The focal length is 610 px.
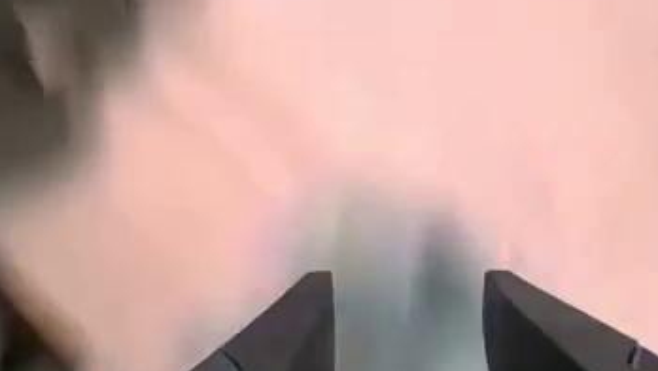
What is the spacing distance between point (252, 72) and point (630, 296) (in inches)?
9.57

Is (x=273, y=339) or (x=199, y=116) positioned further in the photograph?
(x=199, y=116)

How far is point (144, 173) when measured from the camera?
0.370m

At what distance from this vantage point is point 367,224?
0.347 metres

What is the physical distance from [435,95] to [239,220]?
133 mm

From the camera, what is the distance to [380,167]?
1.135ft

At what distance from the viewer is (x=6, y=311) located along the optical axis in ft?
1.265

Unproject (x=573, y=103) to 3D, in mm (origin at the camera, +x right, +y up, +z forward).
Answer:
(133, 45, 328)

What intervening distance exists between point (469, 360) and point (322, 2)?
217mm

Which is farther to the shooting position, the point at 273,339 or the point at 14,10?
the point at 14,10

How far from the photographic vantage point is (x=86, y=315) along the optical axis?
0.376m

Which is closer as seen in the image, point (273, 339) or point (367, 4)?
point (273, 339)

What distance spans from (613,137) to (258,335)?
298 millimetres

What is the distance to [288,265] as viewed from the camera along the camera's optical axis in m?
0.355

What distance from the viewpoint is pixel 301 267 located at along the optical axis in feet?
1.160

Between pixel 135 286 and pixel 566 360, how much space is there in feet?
1.096

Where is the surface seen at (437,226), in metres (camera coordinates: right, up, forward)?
(0.061, -0.023, 0.340)

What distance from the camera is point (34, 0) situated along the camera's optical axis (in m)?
0.333

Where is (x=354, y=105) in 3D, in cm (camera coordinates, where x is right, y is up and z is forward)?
(1.5, 4.5, 34.8)

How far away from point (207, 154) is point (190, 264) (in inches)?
2.56

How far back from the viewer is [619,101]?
324mm
